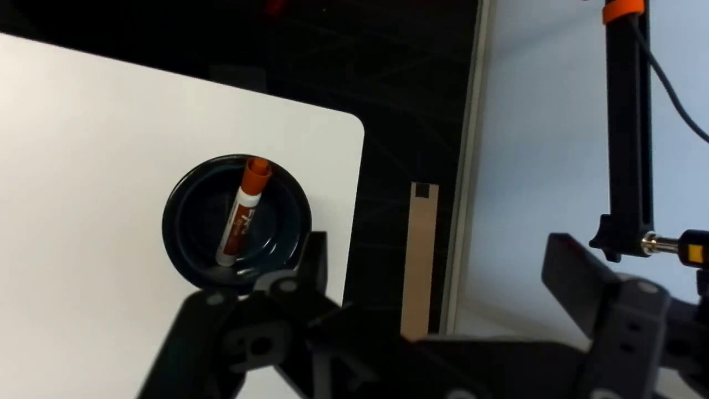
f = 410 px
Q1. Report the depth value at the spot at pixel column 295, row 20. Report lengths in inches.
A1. 45.3

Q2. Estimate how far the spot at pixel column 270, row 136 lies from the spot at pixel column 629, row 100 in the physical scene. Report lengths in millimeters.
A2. 307

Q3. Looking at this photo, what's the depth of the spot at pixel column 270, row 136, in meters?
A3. 0.390

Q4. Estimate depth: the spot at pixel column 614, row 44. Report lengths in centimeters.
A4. 32.9

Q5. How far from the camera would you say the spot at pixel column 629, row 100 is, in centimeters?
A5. 32.2

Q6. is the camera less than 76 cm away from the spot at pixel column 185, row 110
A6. yes

